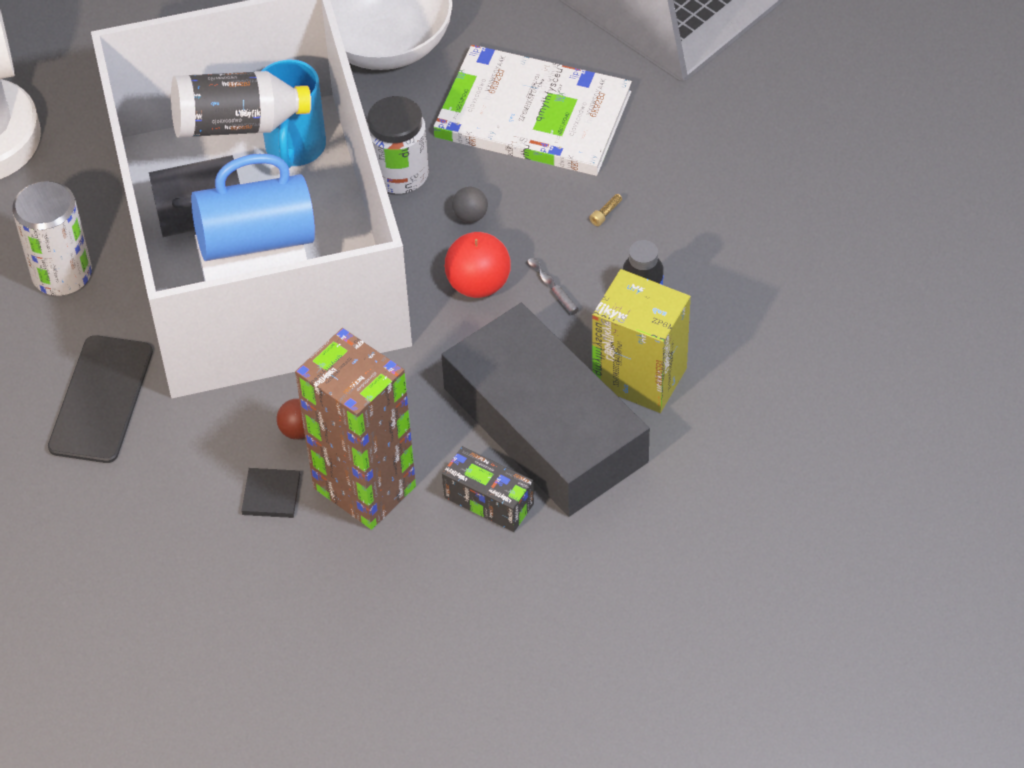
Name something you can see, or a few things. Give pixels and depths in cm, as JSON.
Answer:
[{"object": "box", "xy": [488, 488], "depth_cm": 257.4}]

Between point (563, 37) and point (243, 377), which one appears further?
point (563, 37)

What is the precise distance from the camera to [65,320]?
2.769 metres

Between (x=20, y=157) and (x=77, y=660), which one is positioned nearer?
(x=77, y=660)

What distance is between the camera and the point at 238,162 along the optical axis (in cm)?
263.6

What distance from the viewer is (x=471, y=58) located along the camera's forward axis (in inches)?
116.34

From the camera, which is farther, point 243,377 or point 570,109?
point 570,109

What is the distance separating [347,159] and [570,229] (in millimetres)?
270

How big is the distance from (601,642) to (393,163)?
2.018ft

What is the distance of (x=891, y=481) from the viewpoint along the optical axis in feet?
8.603

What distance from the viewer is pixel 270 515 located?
261.4 cm

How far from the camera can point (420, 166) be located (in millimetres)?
2836

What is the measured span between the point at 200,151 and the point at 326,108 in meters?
0.153

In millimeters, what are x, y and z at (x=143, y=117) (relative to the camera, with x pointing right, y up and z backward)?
(-416, 301, -2899)

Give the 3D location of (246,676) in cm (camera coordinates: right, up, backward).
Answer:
(-25.9, -28.5, -250.8)

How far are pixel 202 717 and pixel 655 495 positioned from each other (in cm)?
51.0

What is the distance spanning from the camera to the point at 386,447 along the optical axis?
8.290ft

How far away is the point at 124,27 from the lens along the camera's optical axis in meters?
2.787
